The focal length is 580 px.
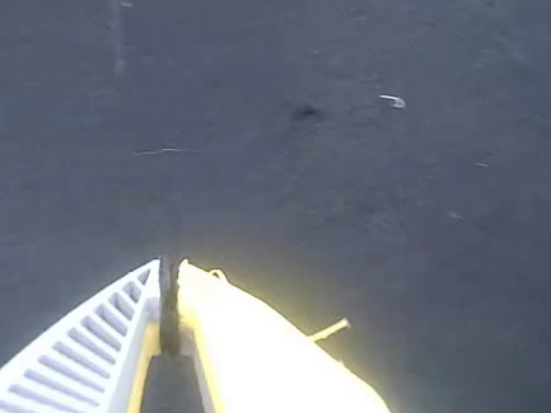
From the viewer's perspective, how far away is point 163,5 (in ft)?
0.656

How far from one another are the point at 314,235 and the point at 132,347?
93mm

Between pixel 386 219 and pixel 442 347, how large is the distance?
0.139ft

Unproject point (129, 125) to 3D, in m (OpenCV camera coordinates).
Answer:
(-0.048, -0.027, 0.188)

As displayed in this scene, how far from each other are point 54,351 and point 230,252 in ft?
0.289

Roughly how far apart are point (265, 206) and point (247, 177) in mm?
11

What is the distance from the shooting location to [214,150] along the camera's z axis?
0.189 metres

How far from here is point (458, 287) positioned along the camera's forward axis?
189 mm

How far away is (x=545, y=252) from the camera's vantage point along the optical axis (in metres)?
0.196

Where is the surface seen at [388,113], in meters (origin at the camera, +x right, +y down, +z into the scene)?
(0.039, -0.032, 0.200)

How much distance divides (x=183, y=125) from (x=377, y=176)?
6.6cm

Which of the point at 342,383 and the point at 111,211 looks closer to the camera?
the point at 342,383

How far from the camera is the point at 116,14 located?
0.646 ft

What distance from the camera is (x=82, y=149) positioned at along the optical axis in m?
0.184

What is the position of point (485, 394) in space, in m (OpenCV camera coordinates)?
(0.062, 0.056, 0.182)

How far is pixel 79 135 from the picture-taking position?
18.5 cm

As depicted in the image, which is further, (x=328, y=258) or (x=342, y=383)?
(x=328, y=258)

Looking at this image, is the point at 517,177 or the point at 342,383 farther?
the point at 517,177

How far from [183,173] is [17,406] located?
10.9 cm

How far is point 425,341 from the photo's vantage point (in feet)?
0.601

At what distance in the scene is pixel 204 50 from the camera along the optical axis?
0.649ft
